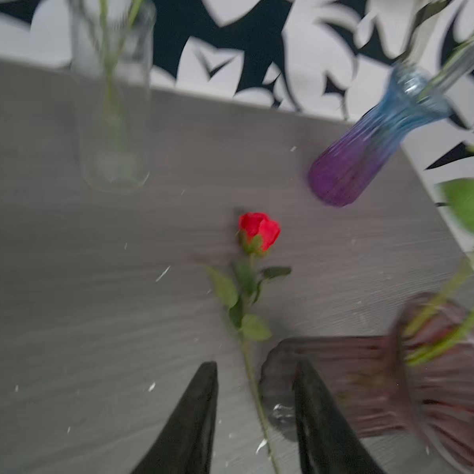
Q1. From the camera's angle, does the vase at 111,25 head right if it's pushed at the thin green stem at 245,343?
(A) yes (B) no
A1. A

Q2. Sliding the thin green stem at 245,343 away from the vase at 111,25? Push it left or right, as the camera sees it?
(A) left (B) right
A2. B

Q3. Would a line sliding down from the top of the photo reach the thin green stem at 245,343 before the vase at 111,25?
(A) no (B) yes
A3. A

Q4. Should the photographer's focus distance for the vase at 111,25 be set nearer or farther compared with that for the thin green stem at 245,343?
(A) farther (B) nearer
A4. B

